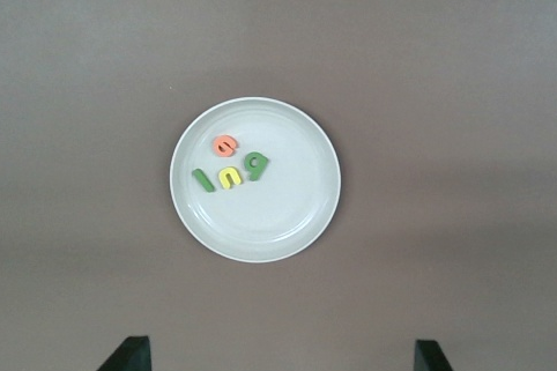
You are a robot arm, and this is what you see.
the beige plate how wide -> 7.9 inches
